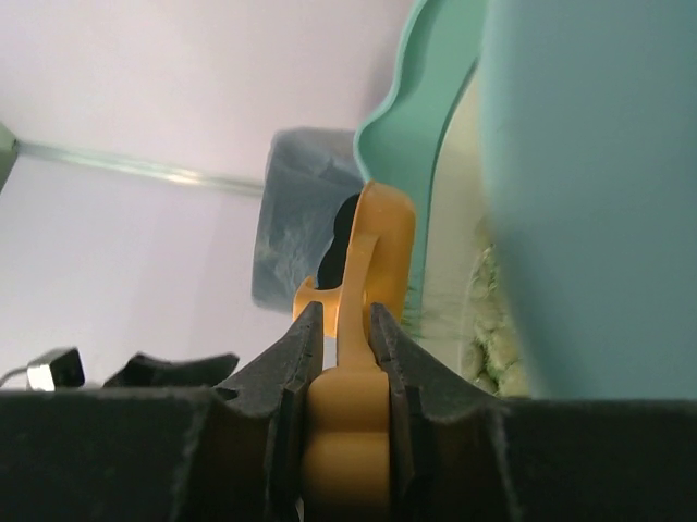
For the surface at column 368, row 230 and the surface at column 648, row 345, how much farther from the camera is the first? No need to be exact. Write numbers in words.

nine centimetres

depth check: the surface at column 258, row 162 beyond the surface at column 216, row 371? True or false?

true

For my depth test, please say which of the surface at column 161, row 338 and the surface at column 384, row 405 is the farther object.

the surface at column 161, row 338

